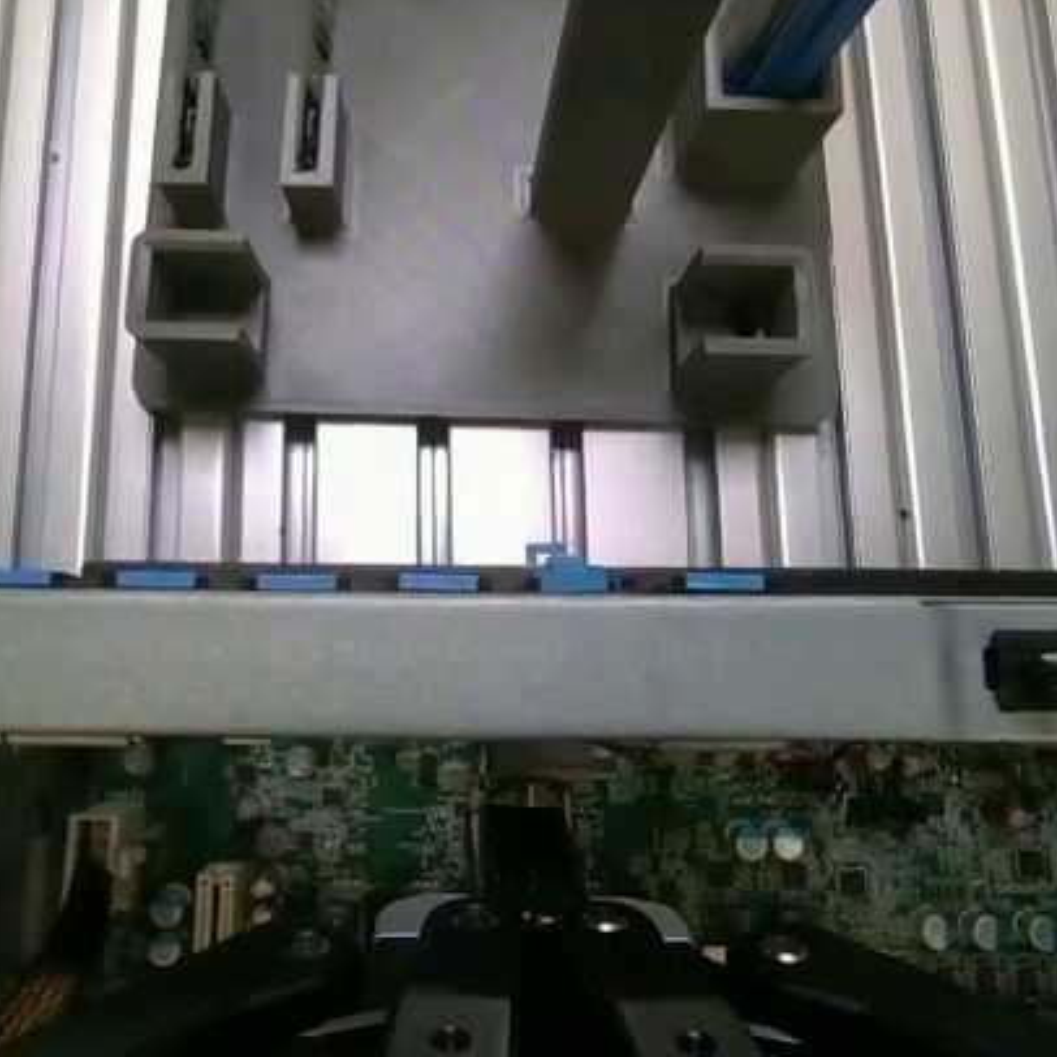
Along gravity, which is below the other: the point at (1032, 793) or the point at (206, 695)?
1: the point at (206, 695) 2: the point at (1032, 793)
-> 2: the point at (1032, 793)
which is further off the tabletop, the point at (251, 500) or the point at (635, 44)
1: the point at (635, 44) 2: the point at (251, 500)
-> 1: the point at (635, 44)
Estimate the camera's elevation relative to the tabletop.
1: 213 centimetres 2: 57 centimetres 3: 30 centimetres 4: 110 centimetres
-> 3: 30 centimetres
